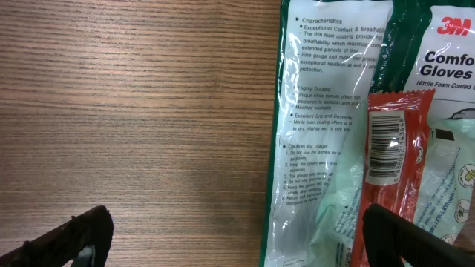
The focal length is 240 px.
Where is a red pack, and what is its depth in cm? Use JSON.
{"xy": [398, 127], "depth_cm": 9.8}
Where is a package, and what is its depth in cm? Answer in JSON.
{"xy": [332, 30], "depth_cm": 12.3}
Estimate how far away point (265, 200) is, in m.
0.162
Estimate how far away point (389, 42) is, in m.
0.125
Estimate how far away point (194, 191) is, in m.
0.158
